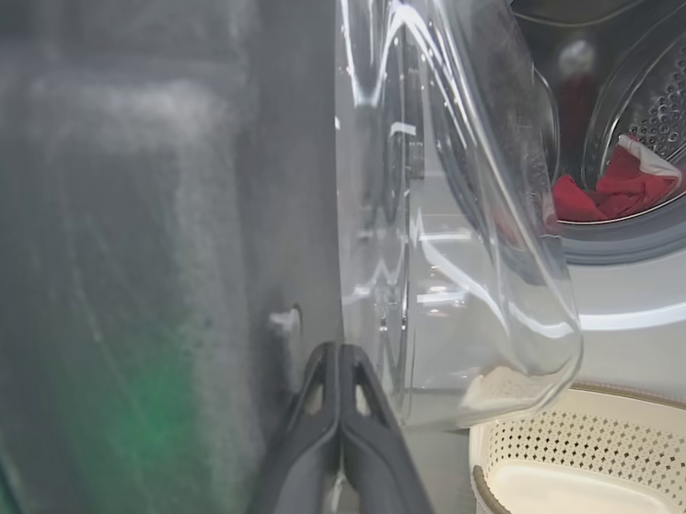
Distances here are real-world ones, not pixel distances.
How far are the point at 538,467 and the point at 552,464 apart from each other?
0.019m

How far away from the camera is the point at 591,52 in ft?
1.522

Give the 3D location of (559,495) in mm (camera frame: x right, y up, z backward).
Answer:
(268, -293, -523)

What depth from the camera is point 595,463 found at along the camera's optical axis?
1.769 ft

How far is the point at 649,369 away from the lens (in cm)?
50.2

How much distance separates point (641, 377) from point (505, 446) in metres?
0.181

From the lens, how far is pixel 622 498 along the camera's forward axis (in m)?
0.508

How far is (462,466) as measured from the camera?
0.547m

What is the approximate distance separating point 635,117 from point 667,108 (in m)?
0.028

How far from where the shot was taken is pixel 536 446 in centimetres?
56.4

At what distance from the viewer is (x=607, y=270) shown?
0.476 meters

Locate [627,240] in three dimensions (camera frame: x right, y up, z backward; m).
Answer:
(0.286, 0.016, -0.455)

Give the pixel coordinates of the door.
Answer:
(93, 231)

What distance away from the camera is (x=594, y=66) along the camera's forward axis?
47.0 cm

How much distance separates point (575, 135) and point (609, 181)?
62 mm
